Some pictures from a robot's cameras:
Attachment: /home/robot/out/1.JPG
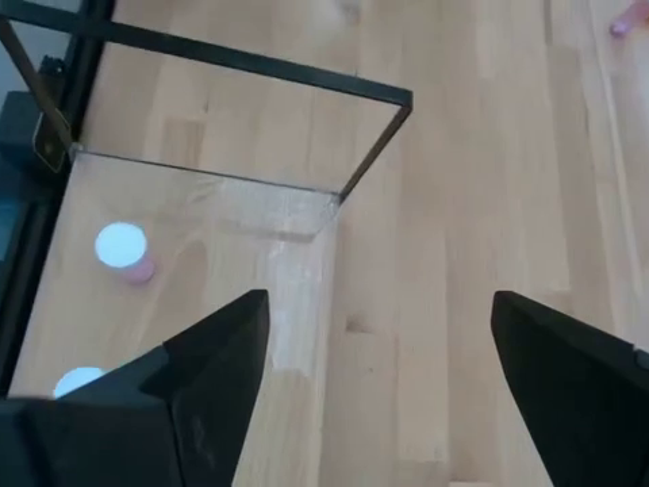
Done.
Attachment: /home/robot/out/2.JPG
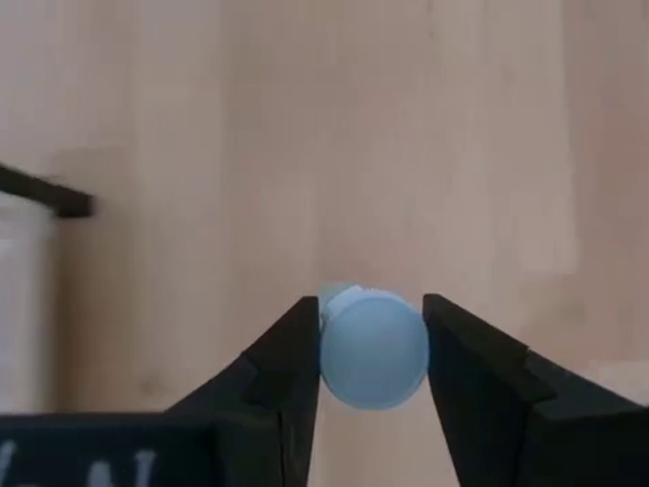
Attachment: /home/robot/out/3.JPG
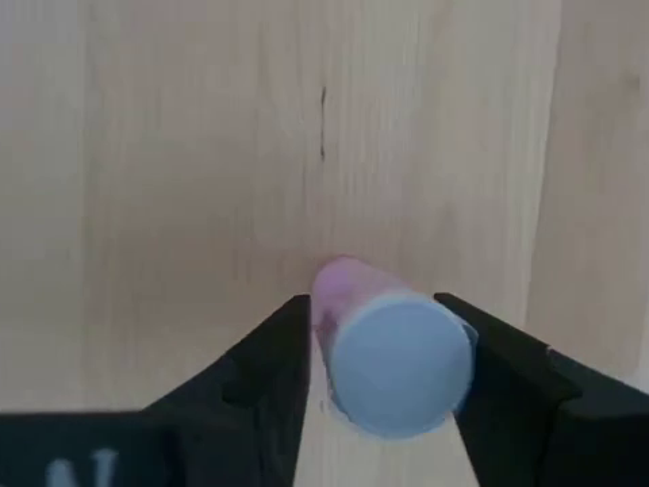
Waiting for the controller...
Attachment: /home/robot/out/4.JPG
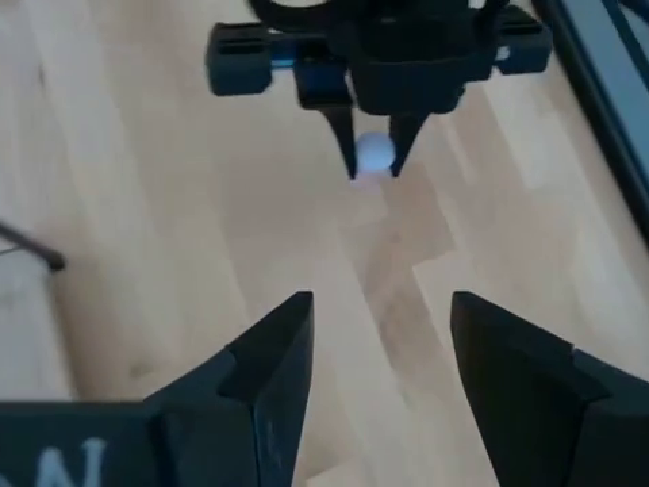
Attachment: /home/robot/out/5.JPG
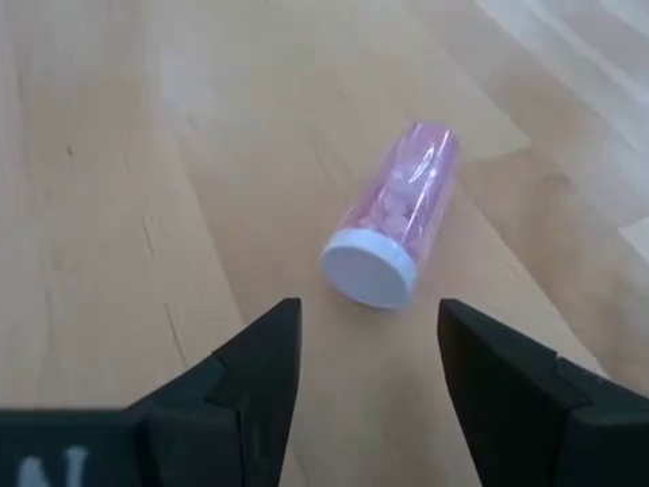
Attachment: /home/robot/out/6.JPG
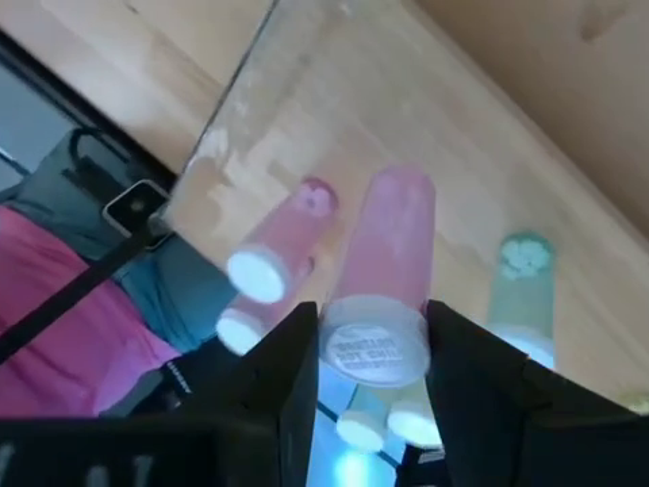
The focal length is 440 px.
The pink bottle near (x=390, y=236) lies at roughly 13cm from the camera.
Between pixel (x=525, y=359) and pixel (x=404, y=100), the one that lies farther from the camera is pixel (x=404, y=100).
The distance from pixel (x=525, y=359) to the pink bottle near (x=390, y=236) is 6cm.
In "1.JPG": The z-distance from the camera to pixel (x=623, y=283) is 46cm.
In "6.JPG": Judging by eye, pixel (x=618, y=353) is 20cm from the camera.
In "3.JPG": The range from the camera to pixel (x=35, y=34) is 12cm.
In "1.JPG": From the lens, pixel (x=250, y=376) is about 10cm away.
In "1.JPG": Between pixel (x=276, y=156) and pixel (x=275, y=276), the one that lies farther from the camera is pixel (x=276, y=156).
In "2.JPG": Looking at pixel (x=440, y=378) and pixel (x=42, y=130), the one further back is pixel (x=42, y=130).
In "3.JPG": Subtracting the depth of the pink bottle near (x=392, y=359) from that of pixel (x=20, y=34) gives 5cm.
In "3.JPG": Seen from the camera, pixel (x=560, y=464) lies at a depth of 6cm.
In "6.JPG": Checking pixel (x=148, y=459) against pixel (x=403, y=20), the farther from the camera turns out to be pixel (x=403, y=20).
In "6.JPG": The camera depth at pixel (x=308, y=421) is 8cm.
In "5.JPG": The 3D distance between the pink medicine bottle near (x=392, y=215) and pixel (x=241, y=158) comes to 7cm.
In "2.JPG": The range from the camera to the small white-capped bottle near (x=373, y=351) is 9cm.
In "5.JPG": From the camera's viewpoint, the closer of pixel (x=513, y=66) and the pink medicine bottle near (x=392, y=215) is the pink medicine bottle near (x=392, y=215).
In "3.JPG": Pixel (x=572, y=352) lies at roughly 15cm from the camera.
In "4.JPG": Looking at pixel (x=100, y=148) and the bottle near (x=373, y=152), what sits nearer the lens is the bottle near (x=373, y=152).
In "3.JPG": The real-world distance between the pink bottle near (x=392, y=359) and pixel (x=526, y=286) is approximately 9cm.
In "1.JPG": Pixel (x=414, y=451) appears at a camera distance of 36cm.
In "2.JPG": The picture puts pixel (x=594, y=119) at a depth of 23cm.
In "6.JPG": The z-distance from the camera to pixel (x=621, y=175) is 19cm.
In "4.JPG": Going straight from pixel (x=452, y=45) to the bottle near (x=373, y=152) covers 11cm.
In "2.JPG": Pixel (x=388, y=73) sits 24cm from the camera.
